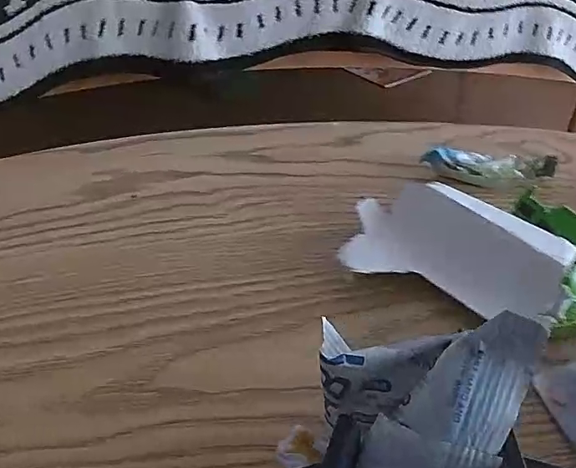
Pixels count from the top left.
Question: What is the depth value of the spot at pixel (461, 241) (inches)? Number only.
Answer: 9.5

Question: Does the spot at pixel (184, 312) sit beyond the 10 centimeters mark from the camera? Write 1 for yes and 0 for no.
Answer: 1

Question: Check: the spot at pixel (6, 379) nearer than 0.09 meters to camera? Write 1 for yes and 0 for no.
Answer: 0

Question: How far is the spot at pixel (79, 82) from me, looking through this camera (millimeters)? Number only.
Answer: 776

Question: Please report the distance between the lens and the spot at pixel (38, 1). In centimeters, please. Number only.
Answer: 68.9

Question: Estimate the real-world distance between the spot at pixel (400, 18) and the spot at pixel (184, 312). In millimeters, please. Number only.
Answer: 729

